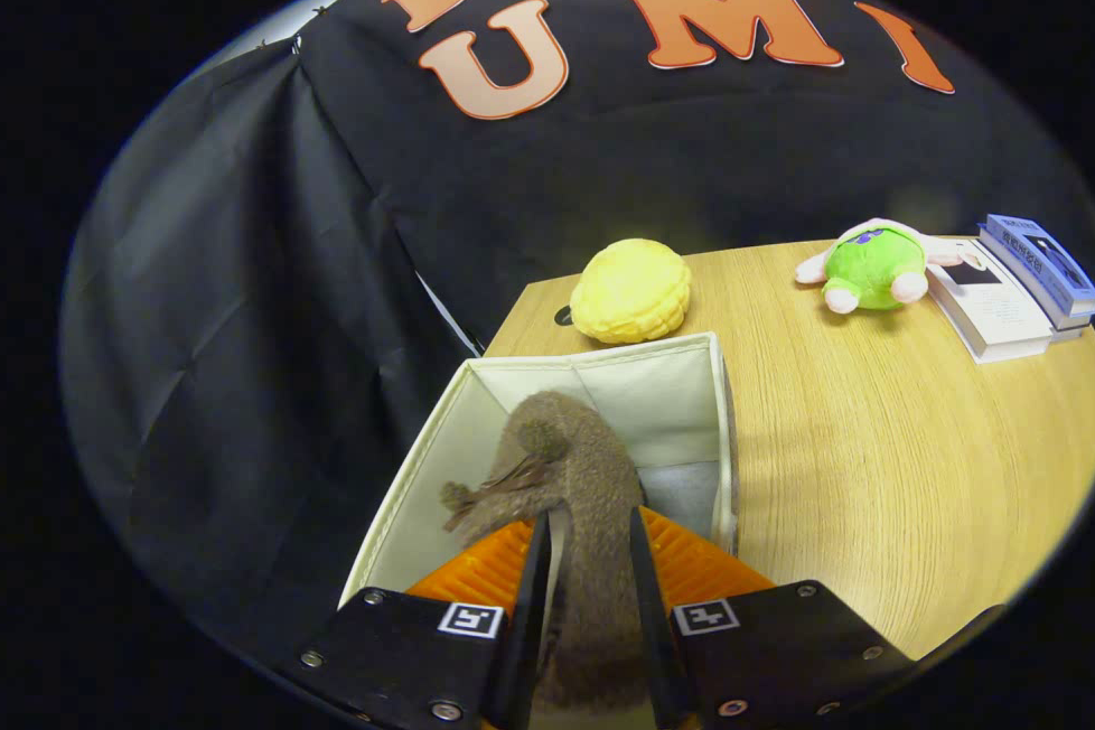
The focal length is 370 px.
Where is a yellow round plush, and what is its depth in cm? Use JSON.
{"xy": [632, 291], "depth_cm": 42.5}
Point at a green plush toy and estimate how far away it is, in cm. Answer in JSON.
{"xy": [871, 265], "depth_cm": 30.5}
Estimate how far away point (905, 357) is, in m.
0.30
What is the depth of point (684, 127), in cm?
50.4
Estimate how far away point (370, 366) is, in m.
0.74
